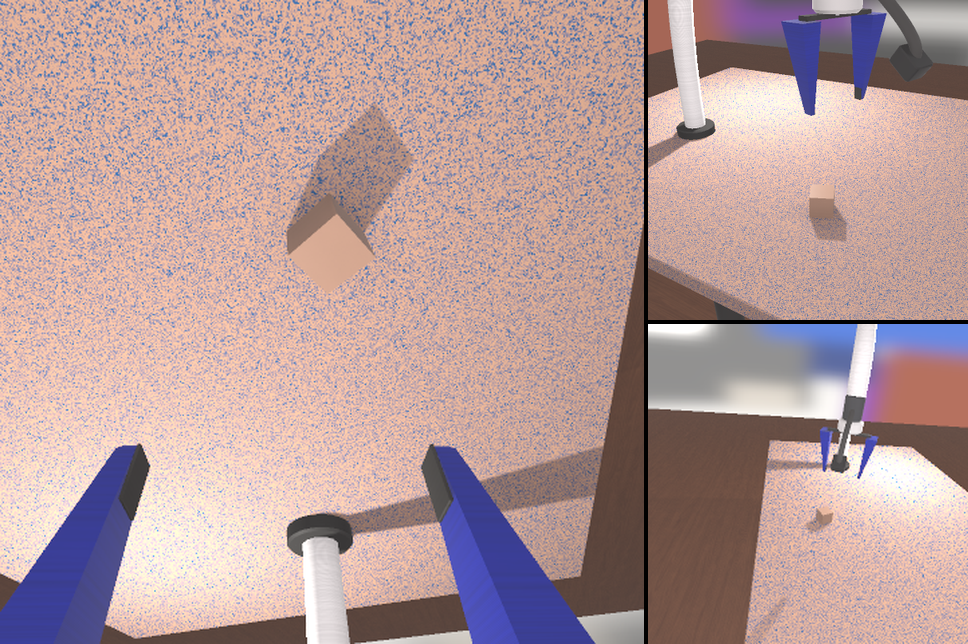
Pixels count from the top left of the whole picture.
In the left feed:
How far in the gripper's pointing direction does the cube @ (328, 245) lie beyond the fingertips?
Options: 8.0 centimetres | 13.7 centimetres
13.7 centimetres

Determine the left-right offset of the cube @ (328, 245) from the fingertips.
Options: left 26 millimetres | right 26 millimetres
right 26 millimetres

